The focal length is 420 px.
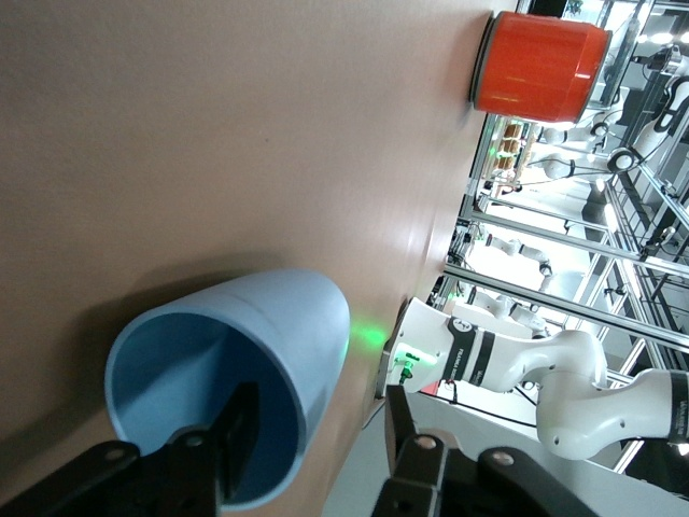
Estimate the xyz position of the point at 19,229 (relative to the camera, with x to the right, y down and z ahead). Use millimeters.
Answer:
(-85, -9, 107)

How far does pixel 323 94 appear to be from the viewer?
9.72 inches

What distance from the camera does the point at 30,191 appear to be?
0.351 ft

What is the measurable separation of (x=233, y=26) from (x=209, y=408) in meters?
0.16

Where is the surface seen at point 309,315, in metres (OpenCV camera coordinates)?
(-0.016, 0.022, 0.176)

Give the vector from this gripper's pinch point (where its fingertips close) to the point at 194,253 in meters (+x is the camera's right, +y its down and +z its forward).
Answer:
(-0.055, -0.066, 0.014)

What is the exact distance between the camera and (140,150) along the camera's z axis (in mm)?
134

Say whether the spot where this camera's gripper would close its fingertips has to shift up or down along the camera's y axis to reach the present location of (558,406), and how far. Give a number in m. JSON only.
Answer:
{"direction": "down", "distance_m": 0.176}

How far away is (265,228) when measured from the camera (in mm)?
230

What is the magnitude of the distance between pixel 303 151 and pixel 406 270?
1.707 ft

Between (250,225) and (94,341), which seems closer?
(94,341)

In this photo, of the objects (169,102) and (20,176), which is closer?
(20,176)

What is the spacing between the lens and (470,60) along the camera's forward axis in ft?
2.39

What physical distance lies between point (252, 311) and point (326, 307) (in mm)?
54

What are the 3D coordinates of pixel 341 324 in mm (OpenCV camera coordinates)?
(-3, 31, 208)

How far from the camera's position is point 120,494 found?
10.2cm

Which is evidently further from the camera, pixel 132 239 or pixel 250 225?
pixel 250 225

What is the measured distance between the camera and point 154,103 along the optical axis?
13.3 cm

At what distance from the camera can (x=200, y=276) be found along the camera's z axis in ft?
0.62

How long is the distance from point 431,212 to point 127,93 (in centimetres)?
73.0

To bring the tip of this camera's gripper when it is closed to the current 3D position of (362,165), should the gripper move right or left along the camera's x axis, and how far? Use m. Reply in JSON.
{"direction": "right", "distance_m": 0.022}

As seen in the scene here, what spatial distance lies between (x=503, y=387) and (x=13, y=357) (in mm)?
784

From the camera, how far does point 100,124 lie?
11.9 centimetres

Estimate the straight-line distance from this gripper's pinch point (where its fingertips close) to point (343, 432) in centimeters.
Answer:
51.9

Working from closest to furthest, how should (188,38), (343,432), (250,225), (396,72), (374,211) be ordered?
(188,38), (250,225), (396,72), (374,211), (343,432)

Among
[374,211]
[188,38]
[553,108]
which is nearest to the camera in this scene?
[188,38]
